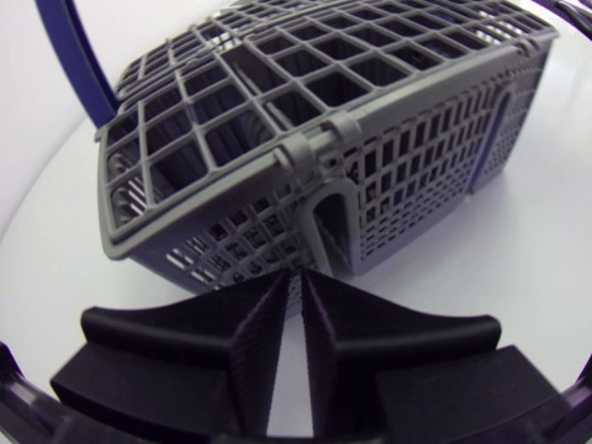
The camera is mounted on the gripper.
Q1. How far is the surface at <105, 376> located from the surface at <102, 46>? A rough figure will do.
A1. The surface at <102, 46> lies at a distance from the surface at <105, 376> of about 64 centimeters.

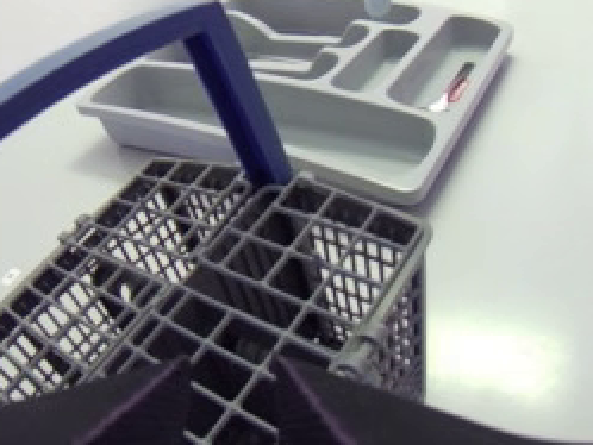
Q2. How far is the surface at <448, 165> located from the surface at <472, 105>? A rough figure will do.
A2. The surface at <472, 105> lies at a distance from the surface at <448, 165> of about 5 centimeters.

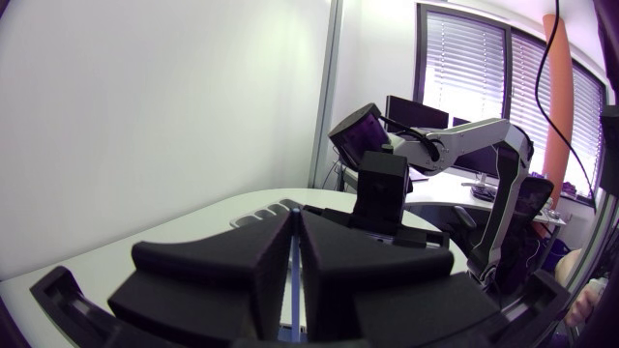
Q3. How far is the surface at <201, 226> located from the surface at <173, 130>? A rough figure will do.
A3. The surface at <173, 130> lies at a distance from the surface at <201, 226> of about 33 centimeters.

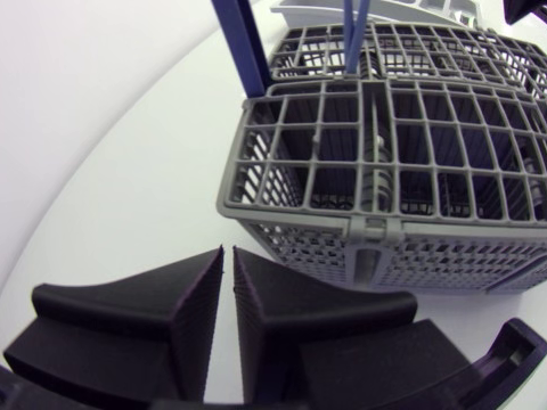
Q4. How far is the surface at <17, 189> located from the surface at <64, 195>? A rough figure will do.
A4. The surface at <64, 195> lies at a distance from the surface at <17, 189> of about 11 centimeters.

